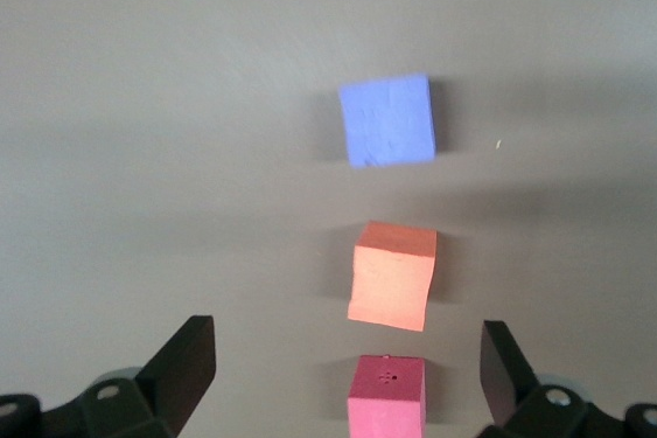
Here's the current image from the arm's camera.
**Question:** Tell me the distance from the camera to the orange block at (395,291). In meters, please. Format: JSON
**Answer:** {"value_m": 0.343}

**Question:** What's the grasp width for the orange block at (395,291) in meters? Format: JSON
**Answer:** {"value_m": 0.060}

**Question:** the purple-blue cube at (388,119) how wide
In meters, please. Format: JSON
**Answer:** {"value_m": 0.061}

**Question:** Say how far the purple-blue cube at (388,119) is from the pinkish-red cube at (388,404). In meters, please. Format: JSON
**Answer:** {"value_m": 0.228}

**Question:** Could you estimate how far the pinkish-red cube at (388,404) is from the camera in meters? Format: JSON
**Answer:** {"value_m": 0.362}

